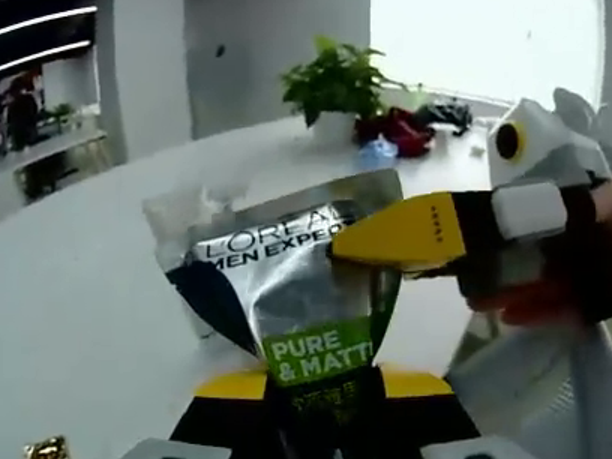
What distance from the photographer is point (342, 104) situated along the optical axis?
87.0 centimetres

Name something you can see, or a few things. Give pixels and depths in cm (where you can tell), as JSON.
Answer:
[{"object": "potted plant", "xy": [336, 89], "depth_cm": 85.8}, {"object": "white table", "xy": [44, 299]}]

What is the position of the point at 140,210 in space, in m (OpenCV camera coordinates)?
(-0.384, -0.044, 0.664)

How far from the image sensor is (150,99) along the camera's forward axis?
2.38m

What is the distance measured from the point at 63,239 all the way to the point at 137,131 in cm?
223.2

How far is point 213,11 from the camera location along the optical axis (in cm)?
267.2

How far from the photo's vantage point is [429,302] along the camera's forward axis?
0.39 m

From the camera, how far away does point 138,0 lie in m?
1.86

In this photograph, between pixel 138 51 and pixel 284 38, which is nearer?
pixel 138 51

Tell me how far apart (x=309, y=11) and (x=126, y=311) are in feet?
8.74

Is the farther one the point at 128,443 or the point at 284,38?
the point at 284,38

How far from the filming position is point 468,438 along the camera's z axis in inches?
2.26

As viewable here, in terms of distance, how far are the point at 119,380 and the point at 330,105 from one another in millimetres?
859

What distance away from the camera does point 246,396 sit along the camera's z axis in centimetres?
8.6

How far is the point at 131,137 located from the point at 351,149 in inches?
86.42

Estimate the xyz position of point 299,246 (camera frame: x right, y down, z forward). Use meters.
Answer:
(-0.003, 0.007, 0.131)

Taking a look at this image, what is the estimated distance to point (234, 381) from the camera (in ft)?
0.31

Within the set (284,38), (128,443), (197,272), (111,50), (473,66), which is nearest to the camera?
(197,272)
